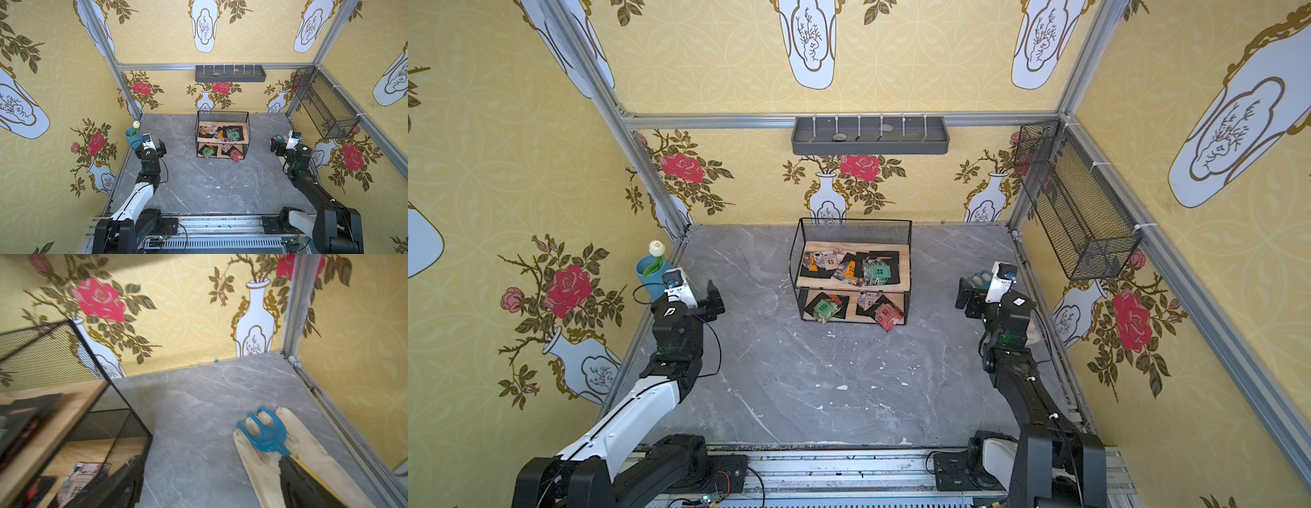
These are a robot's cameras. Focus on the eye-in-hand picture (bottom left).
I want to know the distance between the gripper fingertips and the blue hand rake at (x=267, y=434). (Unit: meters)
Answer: 0.202 m.
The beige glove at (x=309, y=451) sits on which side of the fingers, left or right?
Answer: Right.
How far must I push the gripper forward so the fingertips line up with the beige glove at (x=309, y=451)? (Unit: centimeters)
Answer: 10.8 cm.
